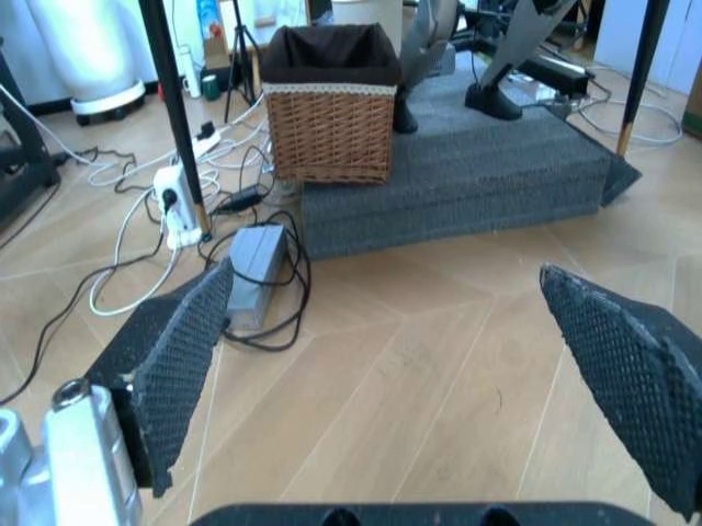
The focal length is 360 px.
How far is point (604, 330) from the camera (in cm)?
9.9
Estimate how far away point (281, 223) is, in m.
1.076
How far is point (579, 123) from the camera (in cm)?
131.5
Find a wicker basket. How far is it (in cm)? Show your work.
Location: (330, 128)
Opposite edges: (271, 133), (391, 133)
Apparent size = 391 - 271 = 120 px
Physical size ≈ 28.9 cm
Depth = focal length × physical size / apparent size = 360 × 28.9 / 120 = 86.7 cm
